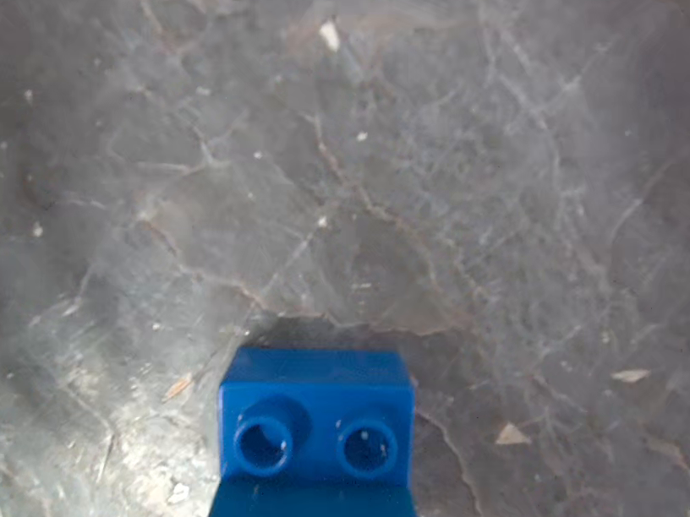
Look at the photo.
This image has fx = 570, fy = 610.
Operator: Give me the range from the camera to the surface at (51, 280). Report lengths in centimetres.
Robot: 10.5 centimetres.
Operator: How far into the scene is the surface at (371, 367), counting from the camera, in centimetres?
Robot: 10.0 centimetres.
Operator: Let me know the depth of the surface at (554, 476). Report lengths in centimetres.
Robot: 11.4 centimetres.
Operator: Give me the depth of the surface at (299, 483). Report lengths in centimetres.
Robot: 9.1 centimetres.
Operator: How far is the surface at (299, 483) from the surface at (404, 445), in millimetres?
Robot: 18 millimetres.
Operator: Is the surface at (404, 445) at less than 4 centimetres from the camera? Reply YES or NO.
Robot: NO.
